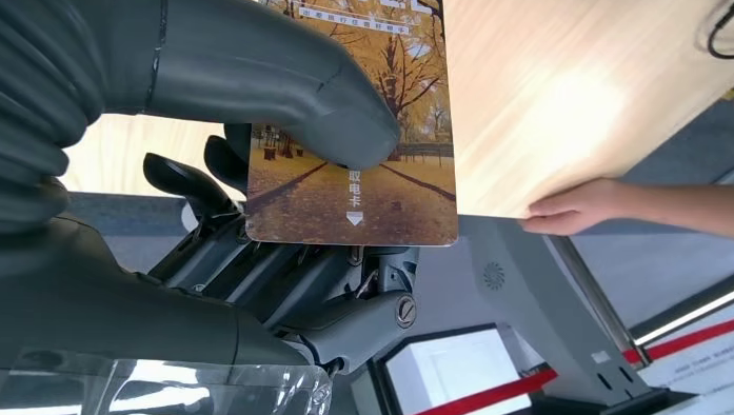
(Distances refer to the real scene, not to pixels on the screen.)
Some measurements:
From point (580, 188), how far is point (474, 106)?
roughly 29.0 cm
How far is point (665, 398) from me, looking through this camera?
roughly 127.6 cm
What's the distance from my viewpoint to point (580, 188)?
roughly 61.5 cm
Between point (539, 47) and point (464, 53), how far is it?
roughly 6.6 cm
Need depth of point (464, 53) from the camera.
roughly 34.4 cm
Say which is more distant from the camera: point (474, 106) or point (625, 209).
point (625, 209)
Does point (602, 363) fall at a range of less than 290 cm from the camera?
yes
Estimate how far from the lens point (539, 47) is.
roughly 36.1 cm
